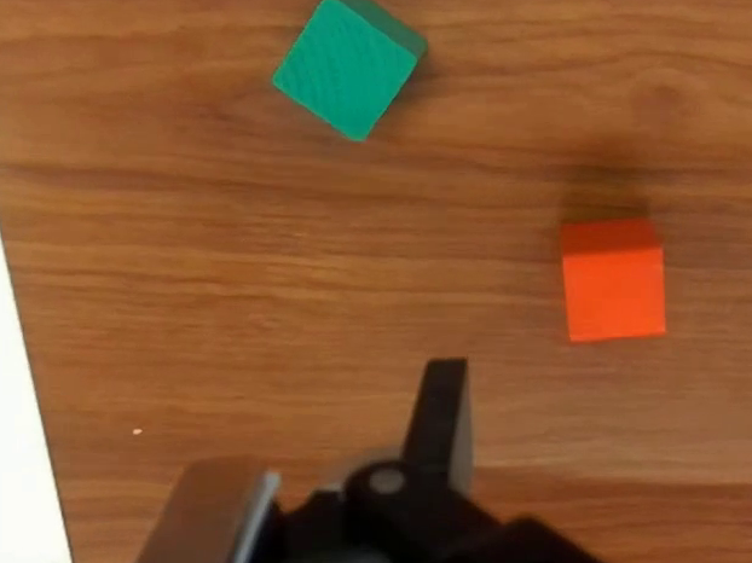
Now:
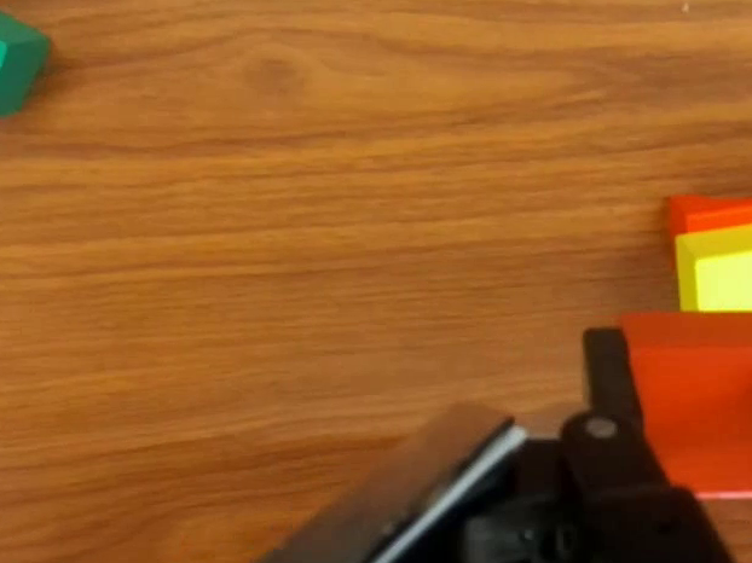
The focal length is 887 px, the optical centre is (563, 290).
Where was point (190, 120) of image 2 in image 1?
[559, 142]
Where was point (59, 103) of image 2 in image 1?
[424, 112]
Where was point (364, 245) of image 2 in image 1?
[714, 291]
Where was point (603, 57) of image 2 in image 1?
out of view
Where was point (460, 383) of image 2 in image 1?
out of view
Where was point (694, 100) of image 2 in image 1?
out of view
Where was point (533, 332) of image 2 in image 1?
out of view
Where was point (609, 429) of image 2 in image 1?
on the gripper
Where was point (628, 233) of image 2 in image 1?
out of view
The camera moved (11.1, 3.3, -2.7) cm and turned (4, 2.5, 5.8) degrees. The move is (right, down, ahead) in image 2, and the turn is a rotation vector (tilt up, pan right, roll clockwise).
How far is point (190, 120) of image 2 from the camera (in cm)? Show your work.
In image 1: (559, 142)
Lens distortion: small
Corrected for the turn = (559, 142) rotated by (-4, -2.5, -5.8) degrees = (509, 208)
Parallax in x = 509 − 190 = 319 px
Pixels from centre = 509 − 563 = -54 px
Depth = (focal length × move right − pixels from centre × move ahead) / parallax = (887 × 11.1 − (-54) × (-2.7)) / 319 = (9845.7 − 145.8) / 319 = 9699.9 / 319 = 30.4 cm
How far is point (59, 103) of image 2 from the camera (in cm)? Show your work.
In image 1: (424, 112)
Lens distortion: small
Corrected for the turn = (424, 112) rotated by (-4, -2.5, -5.8) degrees = (372, 191)
Parallax in x = 372 − 59 = 313 px
Pixels from centre = 372 − 563 = -191 px
Depth = (focal length × move right − pixels from centre × move ahead) / parallax = (887 × 11.1 − (-191) × (-2.7)) / 313 = (9845.7 − 515.7) / 313 = 9330 / 313 = 29.8 cm
